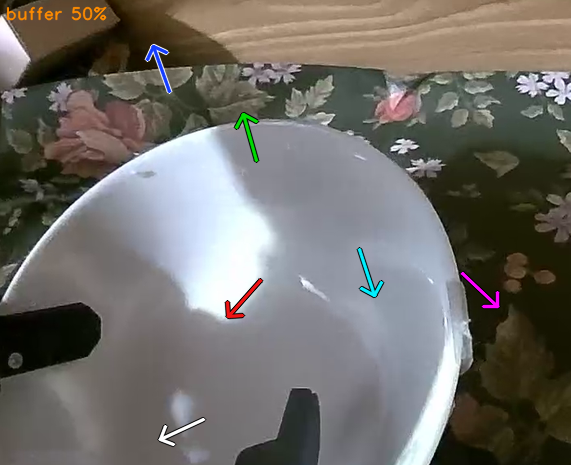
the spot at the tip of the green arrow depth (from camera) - 25.0 centimeters
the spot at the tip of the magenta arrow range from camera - 14.5 centimeters
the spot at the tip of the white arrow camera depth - 15.0 centimeters
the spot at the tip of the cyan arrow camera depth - 13.8 centimeters
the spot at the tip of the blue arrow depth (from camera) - 28.7 centimeters
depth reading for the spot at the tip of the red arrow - 16.8 centimeters
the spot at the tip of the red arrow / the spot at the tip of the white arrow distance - 4.7 centimeters
